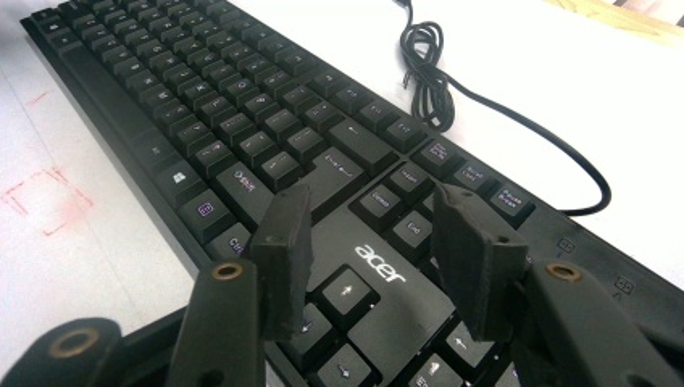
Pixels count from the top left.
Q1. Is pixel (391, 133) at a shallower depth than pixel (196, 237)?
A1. No

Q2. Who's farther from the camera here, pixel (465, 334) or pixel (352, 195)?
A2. Pixel (352, 195)

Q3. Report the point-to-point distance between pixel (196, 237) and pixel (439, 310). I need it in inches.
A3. 4 inches

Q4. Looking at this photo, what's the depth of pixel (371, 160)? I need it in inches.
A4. 6 inches

